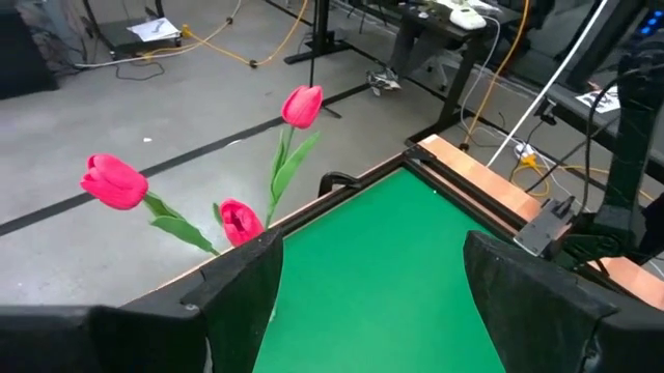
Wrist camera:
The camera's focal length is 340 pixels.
### Depth reading at pixel (385, 37) in centimetres? Answer in JSON.
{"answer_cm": 343.2}

### Kindly provide the distance between pixel (114, 48) and pixel (634, 103). Measure in centimetres. Answer in JSON.
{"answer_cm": 298.7}

### What distance separates pixel (385, 37) from pixel (502, 222) in centimetres? Answer in JSON.
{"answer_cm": 319.2}

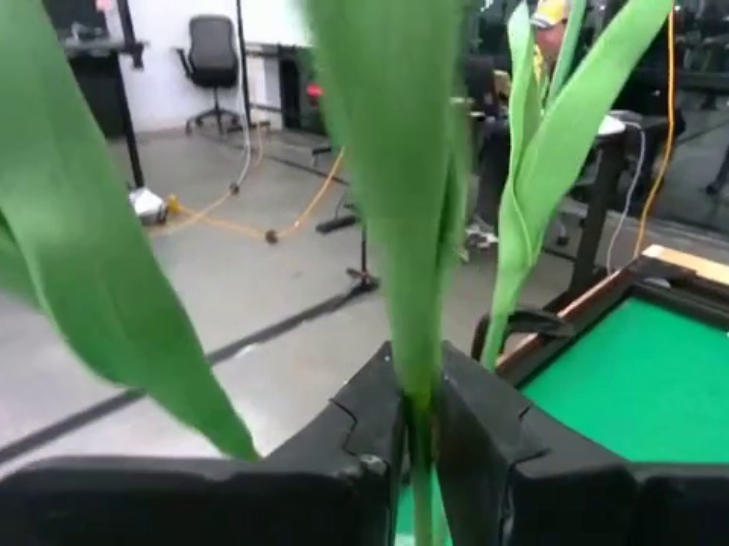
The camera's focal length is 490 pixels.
### Depth reading at pixel (192, 112) in centimetres? Answer in JSON.
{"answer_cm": 463.4}

### Kindly provide the distance between pixel (728, 170) and pixel (621, 119). Measure in centimetres. Answer in JSON.
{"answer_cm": 168.0}

### What distance separates pixel (327, 448) from pixel (192, 112) in centimetres? Answer in JSON.
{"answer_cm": 508.0}

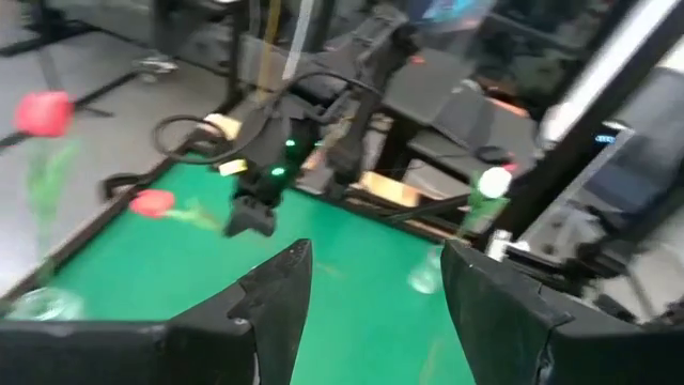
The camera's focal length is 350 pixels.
### Depth reading at pixel (416, 167) in centimetres? Answer in JSON.
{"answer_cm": 102.3}

### Kindly provide the distance between pixel (120, 101) and pixel (409, 187). Measure in centimetres. Answer in JSON.
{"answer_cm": 209.4}

### What distance separates pixel (120, 259) from pixel (381, 339) in centimetres? Answer in JSON.
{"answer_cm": 46.9}

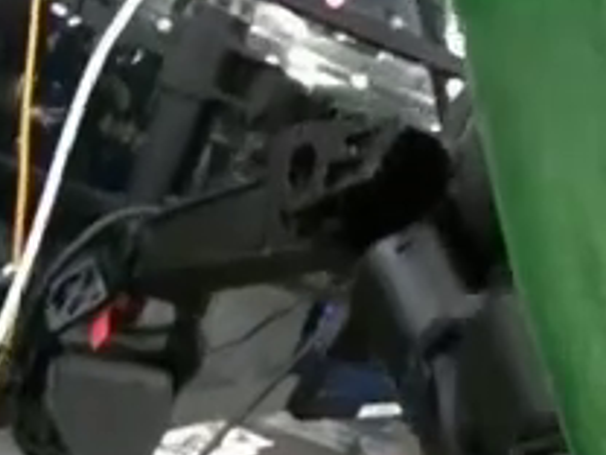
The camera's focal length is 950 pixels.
### Depth reading at pixel (552, 214) in centimetres? Answer in JSON.
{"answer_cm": 8.2}

### Kindly provide the distance between pixel (260, 106) and pixel (295, 42). Measure in centimetres. Answer in JSON.
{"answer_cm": 244.4}

### What distance separates pixel (453, 275) from pixel (552, 214) in centimetres? Answer in JSON.
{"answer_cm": 23.6}

